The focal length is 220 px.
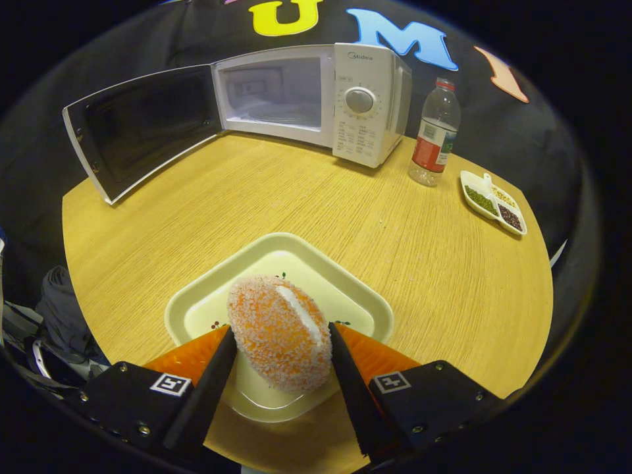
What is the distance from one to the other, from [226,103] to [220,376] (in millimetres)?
538

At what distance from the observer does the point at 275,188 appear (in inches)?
11.08

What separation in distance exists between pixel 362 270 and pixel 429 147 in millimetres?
245

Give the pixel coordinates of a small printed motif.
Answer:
[346,323]

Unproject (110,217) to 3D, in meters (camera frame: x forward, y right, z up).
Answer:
(0.223, -0.333, 0.040)

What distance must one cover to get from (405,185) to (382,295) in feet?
0.72

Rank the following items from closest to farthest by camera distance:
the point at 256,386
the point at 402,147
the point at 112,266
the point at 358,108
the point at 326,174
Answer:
the point at 256,386 → the point at 112,266 → the point at 358,108 → the point at 326,174 → the point at 402,147

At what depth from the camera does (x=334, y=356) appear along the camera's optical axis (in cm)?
11.4

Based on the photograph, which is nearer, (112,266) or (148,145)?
(112,266)

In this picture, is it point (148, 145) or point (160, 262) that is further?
point (148, 145)

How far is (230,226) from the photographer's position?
0.23m

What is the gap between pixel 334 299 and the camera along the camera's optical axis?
0.18 meters

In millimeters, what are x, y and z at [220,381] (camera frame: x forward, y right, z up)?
(82, -48, -92)

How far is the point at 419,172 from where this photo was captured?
312 mm

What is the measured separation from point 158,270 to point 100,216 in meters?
0.23

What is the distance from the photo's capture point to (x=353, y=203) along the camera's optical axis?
273 mm

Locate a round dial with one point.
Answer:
(361, 99)

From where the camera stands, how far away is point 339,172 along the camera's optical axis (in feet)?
1.06

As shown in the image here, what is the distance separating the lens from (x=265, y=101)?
37.3cm
